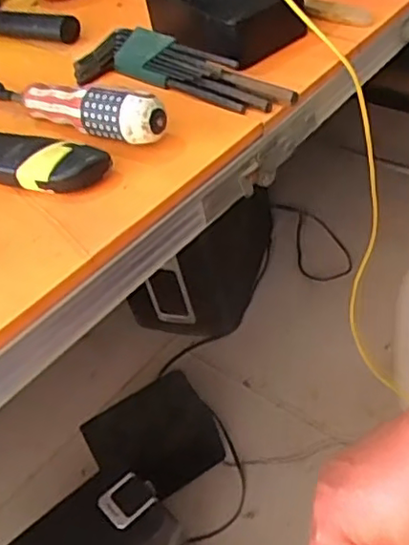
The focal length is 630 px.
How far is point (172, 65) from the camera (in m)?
0.45
